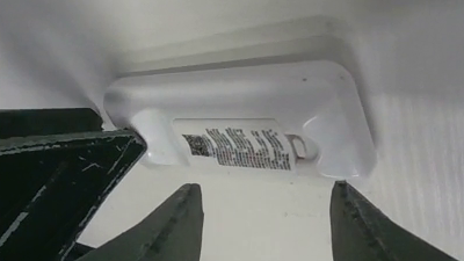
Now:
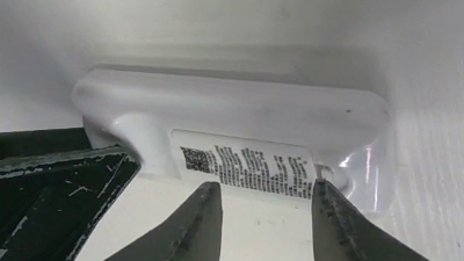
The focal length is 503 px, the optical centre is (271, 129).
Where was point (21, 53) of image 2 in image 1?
[77, 33]
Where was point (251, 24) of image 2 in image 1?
[295, 34]
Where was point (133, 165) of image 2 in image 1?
moved
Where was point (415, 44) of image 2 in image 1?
[453, 72]
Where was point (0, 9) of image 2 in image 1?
out of view
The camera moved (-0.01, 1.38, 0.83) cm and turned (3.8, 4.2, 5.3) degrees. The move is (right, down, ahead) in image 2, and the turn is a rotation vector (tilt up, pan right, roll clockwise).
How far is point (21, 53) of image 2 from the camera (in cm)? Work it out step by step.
Same point in image 1: (77, 33)
Lens distortion: small
Corrected for the turn = (77, 33) rotated by (-3.8, -4.2, -5.3) degrees = (29, 85)
Disparity in y = 85 − 53 = 32 px
Pixels from centre = 85 − 129 = -44 px
Depth = (focal length × move down − pixels from centre × move ahead) / disparity = (503 × 1.38 − (-44) × 0.83) / 32 = (694.14 − (-36.52)) / 32 = 730.66 / 32 = 22.8 cm
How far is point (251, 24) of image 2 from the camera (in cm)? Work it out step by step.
Same point in image 1: (295, 34)
Lens distortion: small
Corrected for the turn = (295, 34) rotated by (-3.8, -4.2, -5.3) degrees = (251, 68)
Disparity in y = 68 − 24 = 44 px
Pixels from centre = 68 − 129 = -61 px
Depth = (focal length × move down − pixels from centre × move ahead) / disparity = (503 × 1.38 − (-61) × 0.83) / 44 = (694.14 − (-50.63)) / 44 = 744.77 / 44 = 16.9 cm
